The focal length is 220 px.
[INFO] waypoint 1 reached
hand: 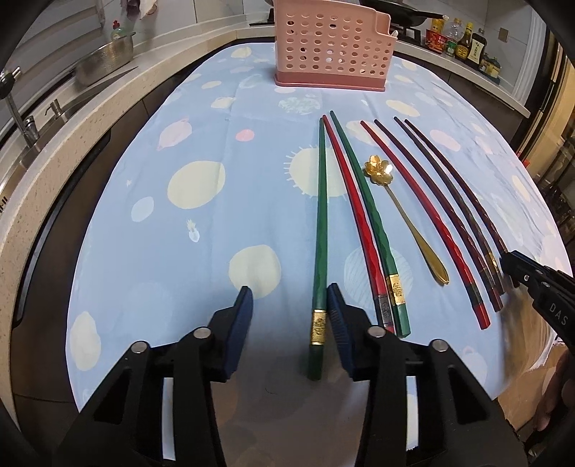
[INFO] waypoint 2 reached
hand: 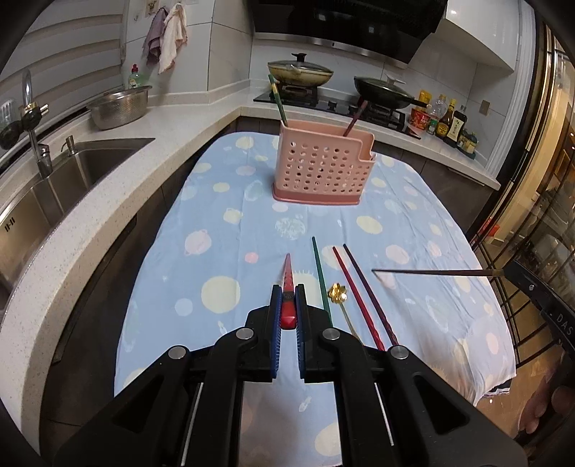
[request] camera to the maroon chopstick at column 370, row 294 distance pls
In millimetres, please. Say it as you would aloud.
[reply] Two hundred ninety-three millimetres.
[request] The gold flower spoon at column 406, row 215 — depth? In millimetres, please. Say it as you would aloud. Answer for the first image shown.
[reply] One hundred fifty-four millimetres.
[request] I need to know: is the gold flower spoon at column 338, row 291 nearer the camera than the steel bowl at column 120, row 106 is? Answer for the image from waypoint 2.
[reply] Yes.
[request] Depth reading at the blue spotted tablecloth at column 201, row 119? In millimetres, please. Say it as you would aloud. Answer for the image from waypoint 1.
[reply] Two hundred twenty-two millimetres.
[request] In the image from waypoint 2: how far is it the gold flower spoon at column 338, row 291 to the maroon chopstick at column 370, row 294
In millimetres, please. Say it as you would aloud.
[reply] Fifty-four millimetres.
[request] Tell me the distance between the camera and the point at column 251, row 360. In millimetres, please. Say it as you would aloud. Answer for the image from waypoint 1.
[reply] One hundred four millimetres.
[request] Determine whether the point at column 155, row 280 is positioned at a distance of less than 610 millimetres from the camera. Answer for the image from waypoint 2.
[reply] Yes.
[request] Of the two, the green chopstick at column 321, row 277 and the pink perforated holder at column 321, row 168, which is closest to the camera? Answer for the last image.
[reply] The green chopstick.
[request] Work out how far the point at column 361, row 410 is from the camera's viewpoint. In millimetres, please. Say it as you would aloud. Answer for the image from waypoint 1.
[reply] Eighty-seven millimetres.
